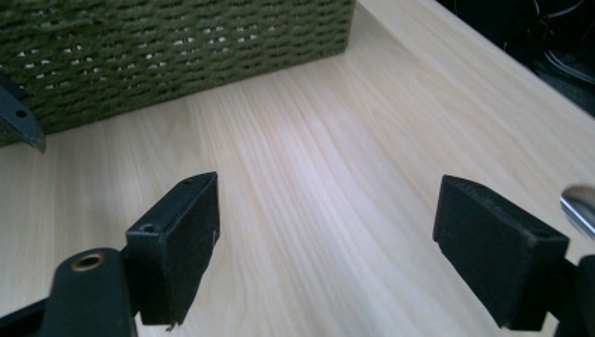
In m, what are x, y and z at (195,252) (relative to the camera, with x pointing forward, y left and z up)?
(0.077, 0.026, -0.021)

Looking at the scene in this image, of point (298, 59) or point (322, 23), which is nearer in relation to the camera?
point (322, 23)

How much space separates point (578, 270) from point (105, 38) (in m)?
0.28

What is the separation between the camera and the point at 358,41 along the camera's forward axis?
1.114 feet

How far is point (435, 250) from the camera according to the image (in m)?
0.21

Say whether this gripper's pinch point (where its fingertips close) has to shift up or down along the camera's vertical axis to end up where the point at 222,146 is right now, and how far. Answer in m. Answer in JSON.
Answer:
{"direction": "up", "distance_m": 0.025}

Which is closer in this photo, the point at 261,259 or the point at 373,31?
the point at 261,259

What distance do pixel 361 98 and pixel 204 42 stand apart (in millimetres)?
149

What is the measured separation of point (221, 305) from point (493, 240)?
16.6cm

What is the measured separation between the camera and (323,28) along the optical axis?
0.29 m

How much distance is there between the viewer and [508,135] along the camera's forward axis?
26.4cm

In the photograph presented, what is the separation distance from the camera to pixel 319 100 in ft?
0.95

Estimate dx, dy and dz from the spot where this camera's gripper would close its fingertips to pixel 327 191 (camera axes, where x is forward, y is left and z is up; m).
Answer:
(0.123, -0.015, -0.011)

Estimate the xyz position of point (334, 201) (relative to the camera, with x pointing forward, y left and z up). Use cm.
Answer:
(23.0, -2.8, -2.5)

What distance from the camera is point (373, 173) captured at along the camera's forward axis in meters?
0.24

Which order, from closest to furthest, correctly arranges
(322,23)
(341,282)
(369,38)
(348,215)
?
(341,282)
(348,215)
(322,23)
(369,38)

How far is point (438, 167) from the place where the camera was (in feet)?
0.81

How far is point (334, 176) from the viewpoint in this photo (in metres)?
0.24

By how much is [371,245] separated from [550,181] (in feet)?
0.52

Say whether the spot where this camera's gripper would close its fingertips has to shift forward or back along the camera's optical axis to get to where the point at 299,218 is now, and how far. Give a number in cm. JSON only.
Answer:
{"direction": "forward", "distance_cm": 11.1}

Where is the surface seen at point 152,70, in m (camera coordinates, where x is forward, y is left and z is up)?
(0.256, 0.122, 0.082)

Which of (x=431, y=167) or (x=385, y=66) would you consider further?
(x=385, y=66)

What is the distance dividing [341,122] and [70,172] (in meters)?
0.23

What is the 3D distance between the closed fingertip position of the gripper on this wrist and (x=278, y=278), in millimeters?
112

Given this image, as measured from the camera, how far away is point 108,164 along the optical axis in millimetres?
251

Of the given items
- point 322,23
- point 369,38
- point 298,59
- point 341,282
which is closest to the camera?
point 341,282

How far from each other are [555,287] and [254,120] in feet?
0.79
